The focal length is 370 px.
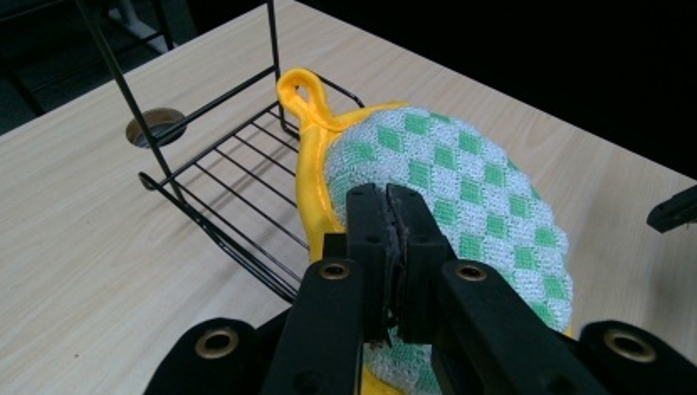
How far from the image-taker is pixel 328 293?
0.215ft

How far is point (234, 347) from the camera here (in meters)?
0.06

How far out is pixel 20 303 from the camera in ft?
0.71

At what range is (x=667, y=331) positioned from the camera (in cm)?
23.2

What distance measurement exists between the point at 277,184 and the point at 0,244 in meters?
0.18

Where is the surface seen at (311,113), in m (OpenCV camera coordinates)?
(-0.015, -0.034, 0.148)

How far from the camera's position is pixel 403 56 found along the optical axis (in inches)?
15.64

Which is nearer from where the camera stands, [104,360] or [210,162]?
[104,360]

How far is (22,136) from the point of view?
29.5cm

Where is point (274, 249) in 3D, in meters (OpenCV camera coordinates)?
(-0.050, 0.035, 0.249)

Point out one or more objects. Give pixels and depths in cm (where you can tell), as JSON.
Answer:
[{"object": "black wire rack", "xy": [237, 163]}, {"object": "pot holder", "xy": [462, 179], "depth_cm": 14.7}, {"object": "table", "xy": [69, 239], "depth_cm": 24.4}]

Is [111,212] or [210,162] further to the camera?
[210,162]

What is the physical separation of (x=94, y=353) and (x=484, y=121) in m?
0.34

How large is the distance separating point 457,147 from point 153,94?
0.30 m

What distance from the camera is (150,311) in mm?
220

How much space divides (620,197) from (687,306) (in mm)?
91

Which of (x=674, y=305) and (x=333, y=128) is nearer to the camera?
(x=333, y=128)

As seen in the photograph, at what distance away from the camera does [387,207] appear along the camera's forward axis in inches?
4.19
